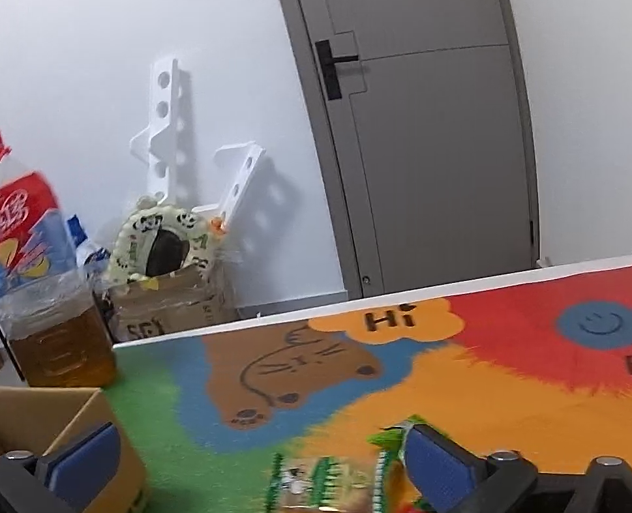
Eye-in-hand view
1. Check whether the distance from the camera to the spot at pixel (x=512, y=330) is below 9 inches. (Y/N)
N
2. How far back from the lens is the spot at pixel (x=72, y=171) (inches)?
74.3
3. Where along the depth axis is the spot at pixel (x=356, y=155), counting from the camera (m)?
1.875
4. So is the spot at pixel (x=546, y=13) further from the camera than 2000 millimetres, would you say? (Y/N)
N
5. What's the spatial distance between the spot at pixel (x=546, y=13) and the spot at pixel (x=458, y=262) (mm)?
1084
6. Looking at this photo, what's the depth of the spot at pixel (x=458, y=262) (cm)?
201.7
